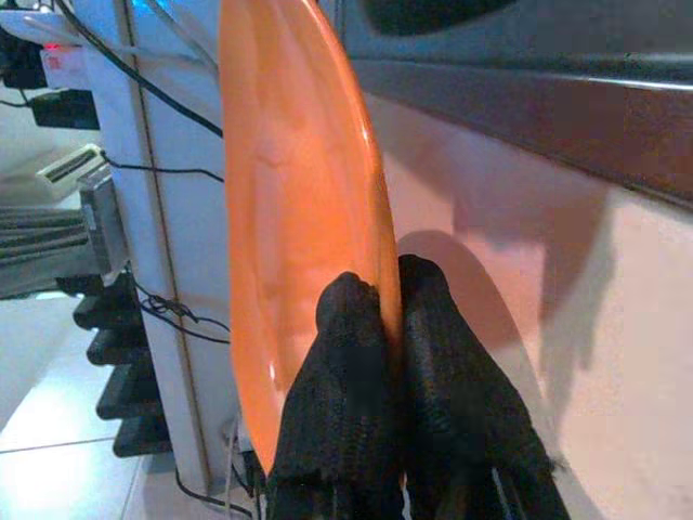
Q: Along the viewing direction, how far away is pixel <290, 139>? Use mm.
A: 171 mm
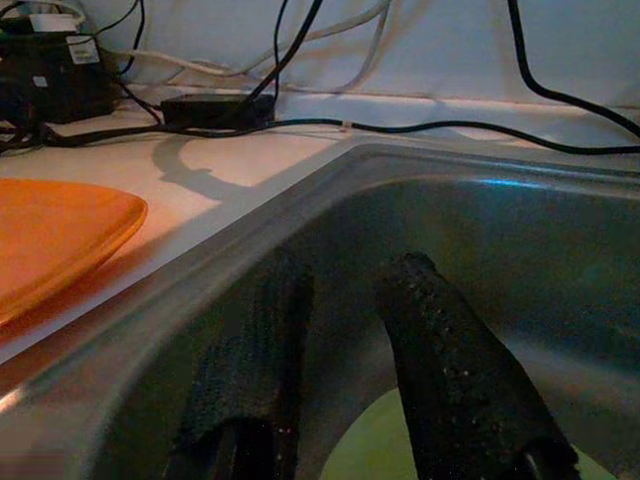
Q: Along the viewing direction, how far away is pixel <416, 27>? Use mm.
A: 376 mm
